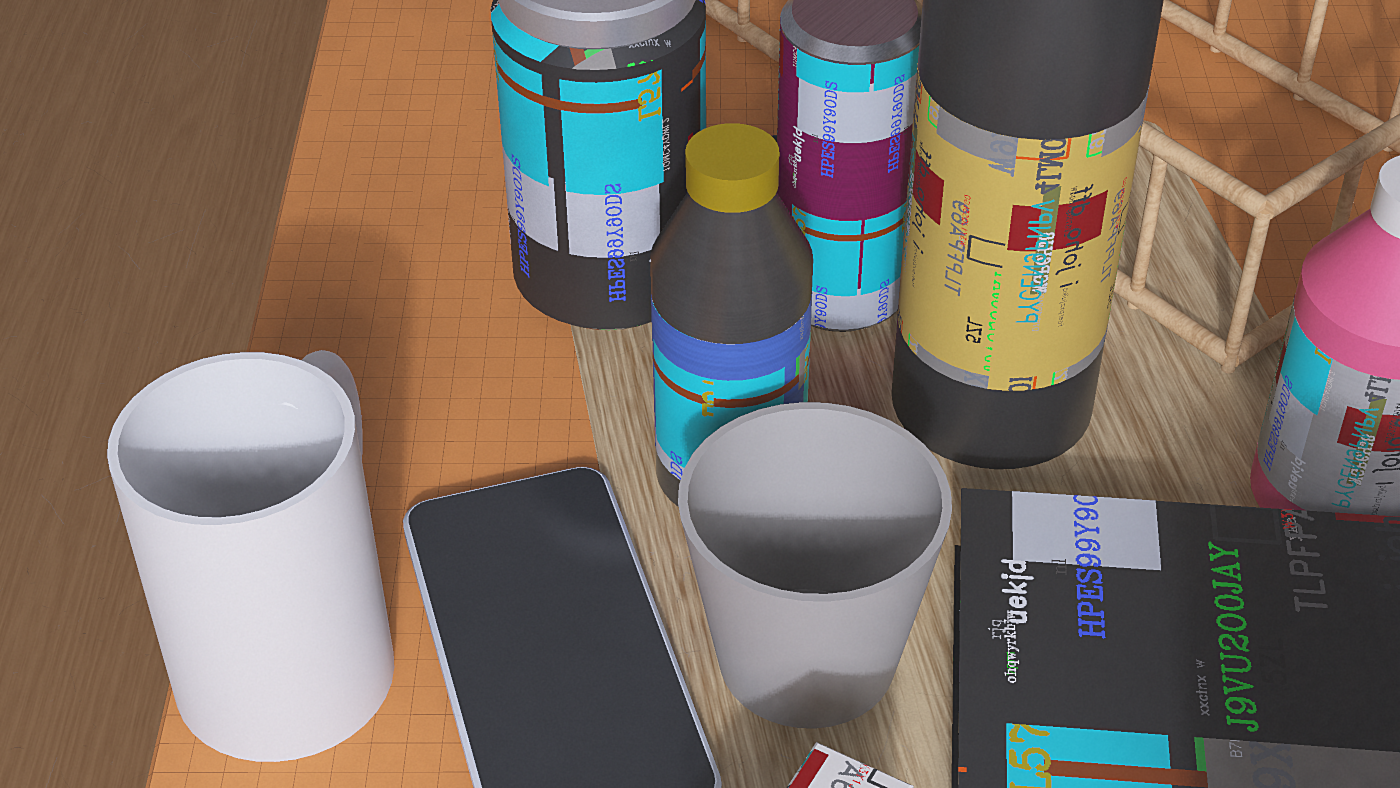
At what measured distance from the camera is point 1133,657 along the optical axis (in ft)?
2.203

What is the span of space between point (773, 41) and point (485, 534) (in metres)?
0.319

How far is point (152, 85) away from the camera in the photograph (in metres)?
2.145

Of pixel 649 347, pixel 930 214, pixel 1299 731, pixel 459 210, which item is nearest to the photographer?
pixel 1299 731

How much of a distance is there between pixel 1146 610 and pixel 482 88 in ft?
1.357

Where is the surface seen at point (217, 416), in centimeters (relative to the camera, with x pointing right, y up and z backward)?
(-15.3, -0.7, -66.8)

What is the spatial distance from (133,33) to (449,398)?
154.1cm

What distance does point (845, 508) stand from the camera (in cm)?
70.5

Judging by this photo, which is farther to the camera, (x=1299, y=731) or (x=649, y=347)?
(x=649, y=347)

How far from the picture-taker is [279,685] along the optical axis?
65.6 cm

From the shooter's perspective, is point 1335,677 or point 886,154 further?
point 886,154

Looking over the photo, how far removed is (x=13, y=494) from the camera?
5.682ft

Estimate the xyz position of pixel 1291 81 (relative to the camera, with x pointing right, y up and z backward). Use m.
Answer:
(0.262, 0.138, -0.934)

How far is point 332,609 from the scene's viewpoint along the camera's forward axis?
64.8cm

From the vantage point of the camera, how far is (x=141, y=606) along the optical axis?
5.395 ft

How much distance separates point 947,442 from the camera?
77.2 cm

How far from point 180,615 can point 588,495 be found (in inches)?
6.60
